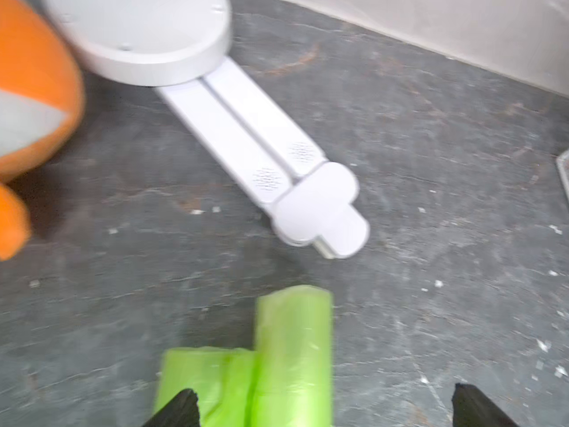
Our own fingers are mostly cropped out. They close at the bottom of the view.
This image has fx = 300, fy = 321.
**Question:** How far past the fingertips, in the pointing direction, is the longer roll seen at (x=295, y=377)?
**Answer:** 2.5 inches

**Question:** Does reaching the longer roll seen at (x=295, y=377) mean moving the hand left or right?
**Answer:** left

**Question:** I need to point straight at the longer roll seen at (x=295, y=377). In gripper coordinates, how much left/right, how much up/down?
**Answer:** left: 0.8 inches, then down: 2.4 inches

